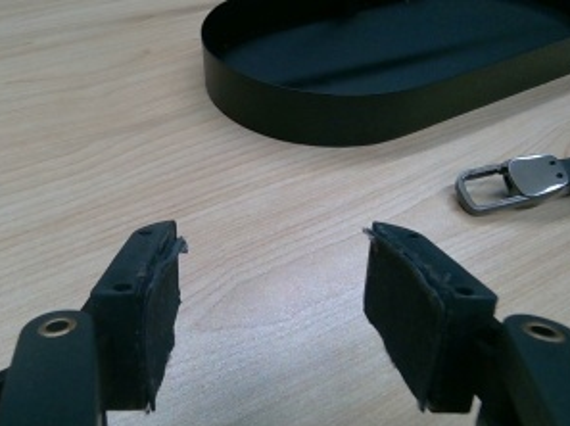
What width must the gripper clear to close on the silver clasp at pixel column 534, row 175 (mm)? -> 21
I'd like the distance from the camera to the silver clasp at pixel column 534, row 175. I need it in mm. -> 181
